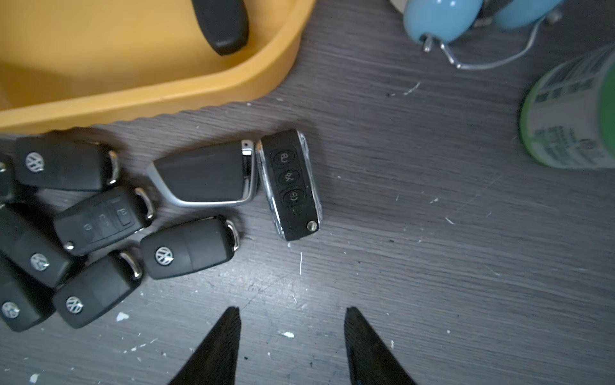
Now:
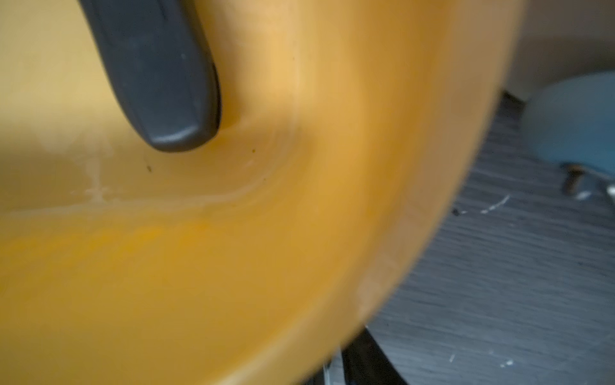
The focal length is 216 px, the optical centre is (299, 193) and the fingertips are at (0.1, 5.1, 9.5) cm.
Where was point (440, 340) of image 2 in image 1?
[387, 184]
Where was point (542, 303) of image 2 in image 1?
[451, 154]
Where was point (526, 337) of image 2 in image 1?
[444, 180]
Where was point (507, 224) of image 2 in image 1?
[420, 101]
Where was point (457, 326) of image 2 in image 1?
[398, 174]
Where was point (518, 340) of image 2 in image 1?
[439, 182]
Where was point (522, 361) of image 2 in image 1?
[444, 198]
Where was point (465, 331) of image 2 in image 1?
[403, 177]
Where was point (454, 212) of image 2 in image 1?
[387, 95]
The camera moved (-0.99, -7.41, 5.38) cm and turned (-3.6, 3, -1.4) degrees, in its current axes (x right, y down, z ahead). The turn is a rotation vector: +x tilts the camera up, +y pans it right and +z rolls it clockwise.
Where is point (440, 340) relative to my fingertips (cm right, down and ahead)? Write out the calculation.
In image 1: (387, 184)
Lens distortion: small
Without the rotation = (387, 184) rotated by (3.6, -3, 1.4) degrees = (375, 173)
Parallax in y = 173 - 340 = -167 px
Pixels from centre = 173 - 193 = -20 px
Depth = (focal length × move down - pixels from centre × move ahead) / parallax = (216 × (-7.41) - (-20) × 5.38) / (-167) = (-1600.56 - (-107.6)) / (-167) = -1492.96 / (-167) = 8.9 cm
Right of the camera ≈ 5.9 cm
Down from the camera ≈ 5.7 cm
Offset = (right, down, depth) - fingertips = (5.9, 5.7, 8.9) - (0.1, 5.1, 9.5) = (5.8, 0.6, -0.6) cm
Between the fingers? no
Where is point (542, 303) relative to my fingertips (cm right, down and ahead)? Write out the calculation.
In image 1: (451, 154)
Lens distortion: small
Without the rotation = (451, 154) rotated by (3.6, -3, 1.4) degrees = (437, 145)
Parallax in y = 145 - 303 = -158 px
Pixels from centre = 145 - 193 = -48 px
Depth = (focal length × move down - pixels from centre × move ahead) / parallax = (216 × (-7.41) - (-48) × 5.38) / (-158) = (-1600.56 - (-258.24)) / (-158) = -1342.32 / (-158) = 8.5 cm
Right of the camera ≈ 9.6 cm
Down from the camera ≈ 4.1 cm
Offset = (right, down, depth) - fingertips = (9.6, 4.1, 8.5) - (0.1, 5.1, 9.5) = (9.5, -1.0, -1.0) cm
Between the fingers? no
